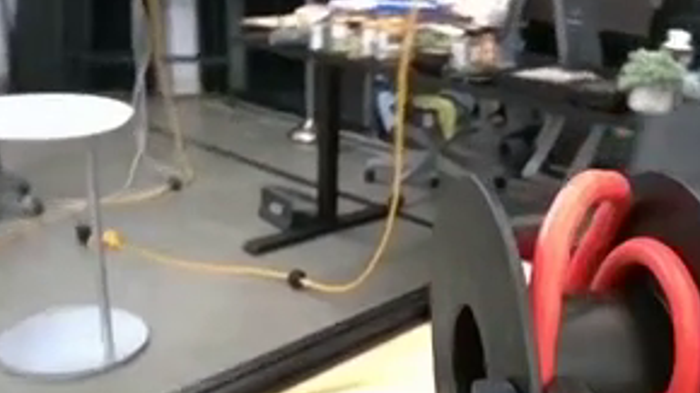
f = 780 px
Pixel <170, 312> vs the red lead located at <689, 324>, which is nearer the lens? The red lead located at <689, 324>
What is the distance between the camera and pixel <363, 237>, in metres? 3.312 metres
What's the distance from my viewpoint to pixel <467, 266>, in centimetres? 13.1 centimetres
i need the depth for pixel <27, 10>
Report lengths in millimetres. 4564 millimetres
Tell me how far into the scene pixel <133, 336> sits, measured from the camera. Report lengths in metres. 2.362 metres
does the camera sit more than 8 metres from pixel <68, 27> No
